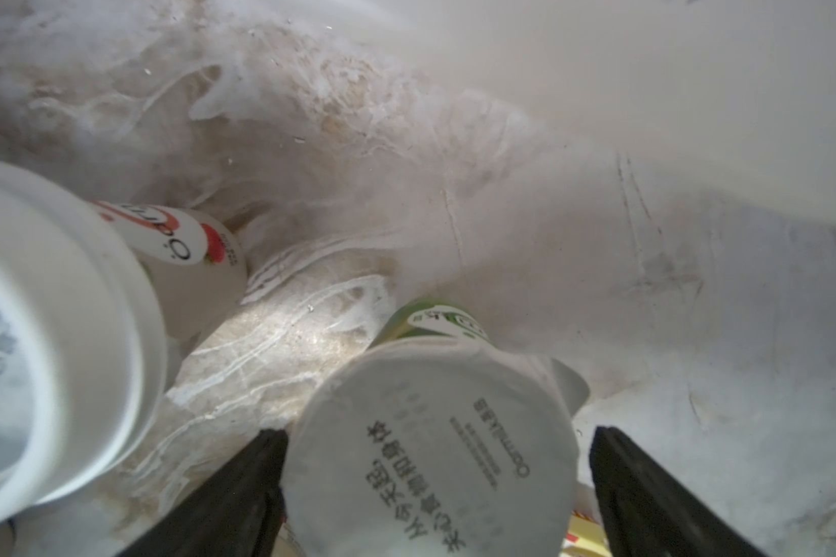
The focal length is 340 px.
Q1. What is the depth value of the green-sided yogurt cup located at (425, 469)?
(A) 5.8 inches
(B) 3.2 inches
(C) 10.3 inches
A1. B

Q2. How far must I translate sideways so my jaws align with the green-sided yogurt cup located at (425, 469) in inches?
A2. Left: 0.2 inches

